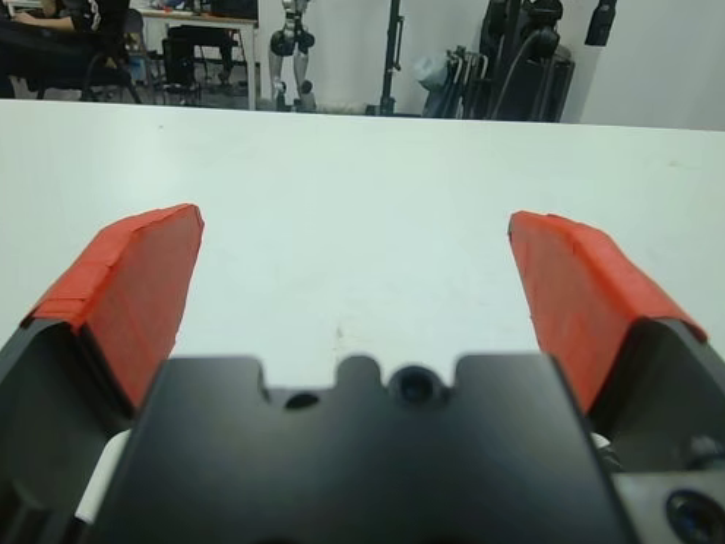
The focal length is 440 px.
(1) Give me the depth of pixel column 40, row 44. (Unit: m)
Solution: Roughly 2.100 meters.
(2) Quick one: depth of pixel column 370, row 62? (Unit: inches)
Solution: Roughly 108.4 inches.
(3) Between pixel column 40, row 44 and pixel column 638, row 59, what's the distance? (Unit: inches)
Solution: Roughly 116.8 inches.
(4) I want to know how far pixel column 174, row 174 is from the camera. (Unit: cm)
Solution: Roughly 40.1 centimeters.
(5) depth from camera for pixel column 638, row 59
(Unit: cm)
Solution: Roughly 217.5 centimeters.
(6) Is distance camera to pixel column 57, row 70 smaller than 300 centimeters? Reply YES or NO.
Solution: YES.
